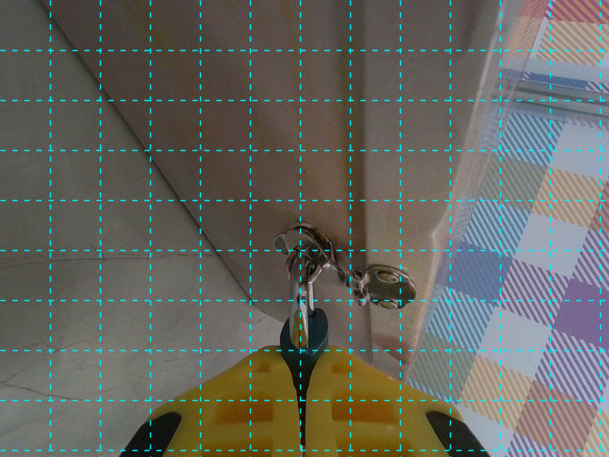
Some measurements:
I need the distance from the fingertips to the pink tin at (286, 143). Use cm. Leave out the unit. 5.6
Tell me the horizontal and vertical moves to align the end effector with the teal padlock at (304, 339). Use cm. 0.1 to the right; 1.3 up
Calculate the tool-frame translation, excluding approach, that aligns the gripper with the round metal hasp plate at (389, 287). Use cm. 2.1 to the right; 1.9 up
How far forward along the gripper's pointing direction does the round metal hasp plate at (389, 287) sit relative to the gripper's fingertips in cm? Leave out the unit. 0.8
